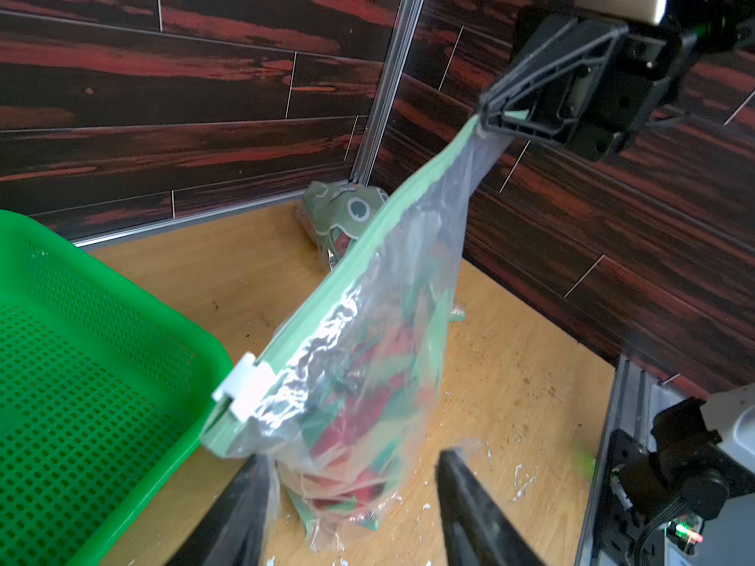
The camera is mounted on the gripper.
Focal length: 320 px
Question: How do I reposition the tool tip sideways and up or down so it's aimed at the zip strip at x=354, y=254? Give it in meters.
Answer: Right: 0.003 metres, up: 0.040 metres

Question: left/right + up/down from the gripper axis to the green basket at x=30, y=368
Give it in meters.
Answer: Left: 0.332 metres, down: 0.134 metres

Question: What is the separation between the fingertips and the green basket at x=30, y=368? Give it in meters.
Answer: 0.409 metres

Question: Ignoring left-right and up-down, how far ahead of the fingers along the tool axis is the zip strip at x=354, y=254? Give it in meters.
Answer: 0.059 metres

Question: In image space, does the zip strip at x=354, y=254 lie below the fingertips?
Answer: No

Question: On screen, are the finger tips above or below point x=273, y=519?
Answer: Above

